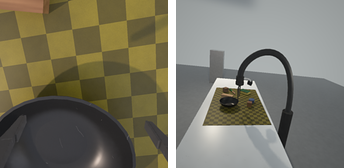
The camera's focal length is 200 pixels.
Operator: depth of the bowl located at (64,135)
[millimetres] Tell me briefly.
Robot: Maybe 237 millimetres.
Operator: What's the straight distance from pixel (47,145) over to the bowl located at (64,135)? [millimetres] Tell me briefly.
Robot: Around 25 millimetres, point to point.
Operator: From the camera, how far is pixel (10,117)? [millimetres] Tell me briefly.
Robot: 197 millimetres or so.
Operator: Pixel (96,27) from pixel (107,77), distance? [millimetres] Tell me briefly.
Robot: I'd say 54 millimetres.
